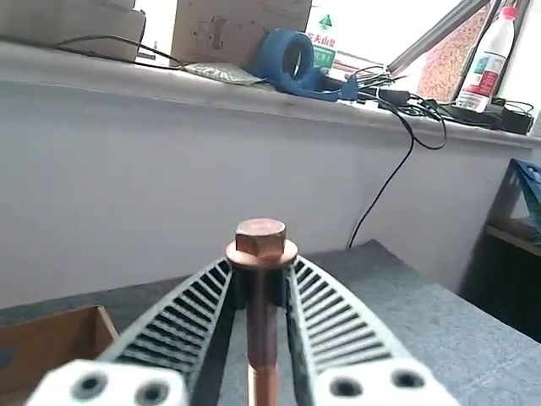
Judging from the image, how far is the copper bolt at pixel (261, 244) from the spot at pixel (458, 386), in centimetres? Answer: ~45.7 centimeters
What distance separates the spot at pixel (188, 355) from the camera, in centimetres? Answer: I'd say 8.4 centimeters.
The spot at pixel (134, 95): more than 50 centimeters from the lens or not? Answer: no
